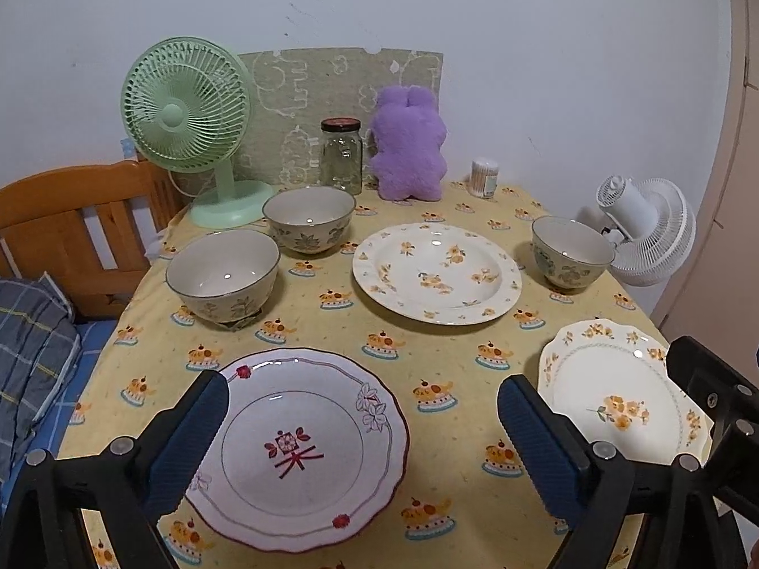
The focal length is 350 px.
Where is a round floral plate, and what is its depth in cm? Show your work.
Position in the image: (435, 270)
Edges: (358, 247), (517, 300)
Size in the image = √((517 − 358)² + (300 − 247)²) = 168 px
Real size ≈ 20.0 cm
Depth = focal length × real size ÷ size in the image = 350 × 20.0 ÷ 168 = 41.7 cm
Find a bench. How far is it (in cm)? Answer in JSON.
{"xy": [449, 373], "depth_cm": 31.6}
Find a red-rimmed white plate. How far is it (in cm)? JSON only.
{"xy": [302, 450], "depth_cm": 24.6}
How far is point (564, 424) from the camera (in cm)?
7.6
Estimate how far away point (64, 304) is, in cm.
70.2
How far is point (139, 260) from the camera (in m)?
0.729
